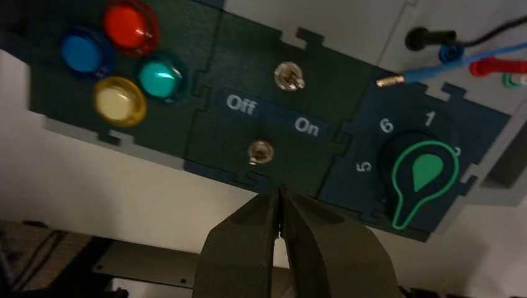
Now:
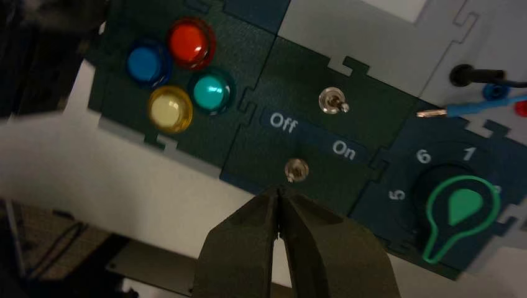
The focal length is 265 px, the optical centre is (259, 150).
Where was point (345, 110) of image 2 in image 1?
[301, 86]
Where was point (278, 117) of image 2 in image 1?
[235, 98]
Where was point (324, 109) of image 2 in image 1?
[282, 86]
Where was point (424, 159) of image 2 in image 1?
[387, 128]
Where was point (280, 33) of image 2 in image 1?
[226, 8]
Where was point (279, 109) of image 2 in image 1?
[236, 90]
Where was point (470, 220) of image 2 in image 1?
[434, 184]
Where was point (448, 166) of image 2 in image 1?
[410, 133]
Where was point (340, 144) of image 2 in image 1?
[302, 122]
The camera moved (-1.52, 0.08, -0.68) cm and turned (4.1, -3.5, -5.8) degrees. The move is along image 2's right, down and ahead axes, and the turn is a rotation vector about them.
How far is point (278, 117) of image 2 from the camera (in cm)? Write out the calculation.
Match in image 1: (235, 98)
Lens distortion: small
With the camera's turn undone = (235, 98) rotated by (-4.1, 3.5, 5.8) degrees = (256, 116)
Shift in x = 256 - 278 = -22 px
Pixels from centre = 256 - 259 = -3 px
Depth = (focal length · move right - pixels from centre · move ahead) / shift = (265 · (-1.52) - (-3) · (-0.68)) / (-22) = (-402.8 - 2.04) / (-22) = -404.84 / (-22) = 18.4 cm
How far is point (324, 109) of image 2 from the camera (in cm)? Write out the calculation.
Match in image 1: (282, 86)
Lens distortion: small
With the camera's turn undone = (282, 86) rotated by (-4.1, 3.5, 5.8) degrees = (303, 109)
Shift in x = 303 - 324 = -21 px
Pixels from centre = 303 - 259 = 44 px
Depth = (focal length · move right - pixels from centre · move ahead) / shift = (265 · (-1.52) - 44 · (-0.68)) / (-21) = (-402.8 - (-29.92)) / (-21) = -372.88 / (-21) = 17.8 cm
